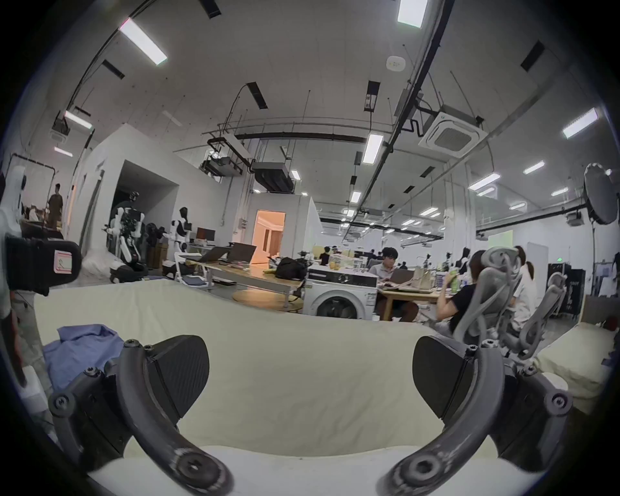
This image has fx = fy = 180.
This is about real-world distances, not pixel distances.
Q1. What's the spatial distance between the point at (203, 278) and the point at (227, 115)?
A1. Roughly 5.94 meters.

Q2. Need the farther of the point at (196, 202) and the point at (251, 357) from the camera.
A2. It would be the point at (196, 202).

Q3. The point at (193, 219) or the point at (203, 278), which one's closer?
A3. That's the point at (203, 278).

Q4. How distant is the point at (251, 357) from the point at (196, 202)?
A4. About 5.77 meters apart.

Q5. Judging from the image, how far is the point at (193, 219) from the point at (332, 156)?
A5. Estimated: 5.90 meters.

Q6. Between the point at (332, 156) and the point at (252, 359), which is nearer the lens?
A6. Pretty sure it's the point at (252, 359).

